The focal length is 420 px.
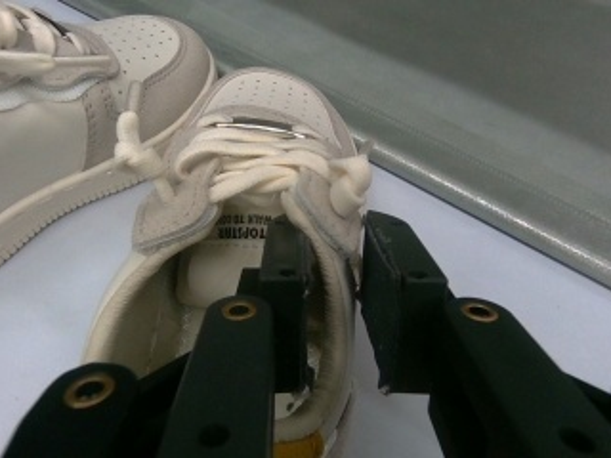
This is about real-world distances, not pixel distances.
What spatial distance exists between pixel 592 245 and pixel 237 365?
16.5 cm

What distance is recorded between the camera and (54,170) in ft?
0.453

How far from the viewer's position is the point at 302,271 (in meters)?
0.076

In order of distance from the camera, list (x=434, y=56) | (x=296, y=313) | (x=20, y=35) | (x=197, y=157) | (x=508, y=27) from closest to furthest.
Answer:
(x=296, y=313), (x=197, y=157), (x=20, y=35), (x=434, y=56), (x=508, y=27)

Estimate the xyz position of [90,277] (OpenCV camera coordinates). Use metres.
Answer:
(-0.078, 0.018, 0.148)

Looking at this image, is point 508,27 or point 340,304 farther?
point 508,27

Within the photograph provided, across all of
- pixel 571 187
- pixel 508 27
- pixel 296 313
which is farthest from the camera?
pixel 508 27

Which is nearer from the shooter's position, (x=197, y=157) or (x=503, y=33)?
(x=197, y=157)

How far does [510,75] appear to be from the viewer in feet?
0.742

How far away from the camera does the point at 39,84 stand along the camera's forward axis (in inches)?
4.82

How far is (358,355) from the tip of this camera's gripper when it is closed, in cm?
3.9

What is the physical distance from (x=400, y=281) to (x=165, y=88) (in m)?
0.124

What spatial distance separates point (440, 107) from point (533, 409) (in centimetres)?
18.1

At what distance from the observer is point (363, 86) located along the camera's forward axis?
21.2cm

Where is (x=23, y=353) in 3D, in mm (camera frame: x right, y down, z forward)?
(-91, 41, 131)

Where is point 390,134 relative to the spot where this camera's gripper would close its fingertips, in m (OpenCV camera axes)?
(0.034, -0.050, 0.080)

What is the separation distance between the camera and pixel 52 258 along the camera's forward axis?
0.150 metres

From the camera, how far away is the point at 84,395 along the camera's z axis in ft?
0.181

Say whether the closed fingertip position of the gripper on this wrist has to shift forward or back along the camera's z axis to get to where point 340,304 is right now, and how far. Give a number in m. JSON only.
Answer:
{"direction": "back", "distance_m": 0.020}

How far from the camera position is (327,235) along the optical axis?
0.308 feet

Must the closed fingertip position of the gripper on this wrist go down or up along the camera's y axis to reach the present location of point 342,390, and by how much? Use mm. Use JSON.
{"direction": "down", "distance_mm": 30}

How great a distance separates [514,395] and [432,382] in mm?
23

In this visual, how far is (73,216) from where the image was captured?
161 millimetres

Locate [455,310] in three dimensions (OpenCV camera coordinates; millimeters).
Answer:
(25, 14, 71)

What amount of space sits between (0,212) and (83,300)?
39mm

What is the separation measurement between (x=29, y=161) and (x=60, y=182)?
15mm

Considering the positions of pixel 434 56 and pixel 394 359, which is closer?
pixel 394 359
